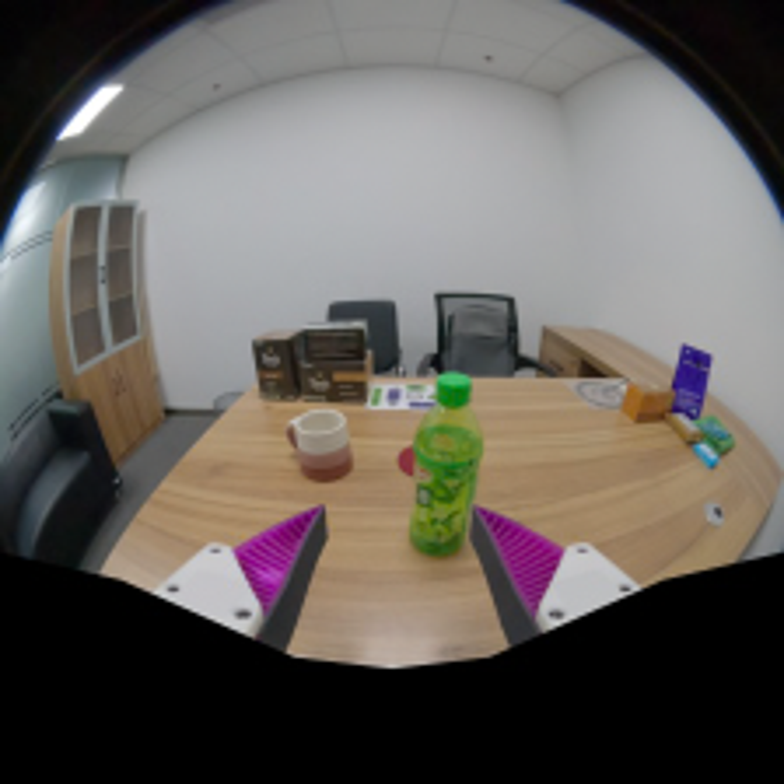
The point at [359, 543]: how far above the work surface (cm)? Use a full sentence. Measured up from the work surface, the point at [359, 543] is at 0.0 cm.
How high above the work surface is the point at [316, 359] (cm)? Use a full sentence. Relative to the work surface, the height of the point at [316, 359] is 10.1 cm.
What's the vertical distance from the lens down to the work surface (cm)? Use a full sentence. The lens's height over the work surface is 29.6 cm.
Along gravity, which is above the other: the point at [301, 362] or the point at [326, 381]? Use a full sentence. The one that's higher is the point at [301, 362].
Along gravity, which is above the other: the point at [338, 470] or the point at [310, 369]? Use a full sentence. Of the point at [338, 470] and the point at [310, 369], the point at [310, 369] is higher.
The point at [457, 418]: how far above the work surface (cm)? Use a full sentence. Measured up from the work surface, the point at [457, 418] is at 17.4 cm.
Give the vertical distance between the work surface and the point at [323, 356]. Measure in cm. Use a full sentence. Relative to the work surface, the height of the point at [323, 356] is 10.8 cm.
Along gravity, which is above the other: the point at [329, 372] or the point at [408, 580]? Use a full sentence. Of the point at [329, 372] and the point at [408, 580], the point at [329, 372] is higher.
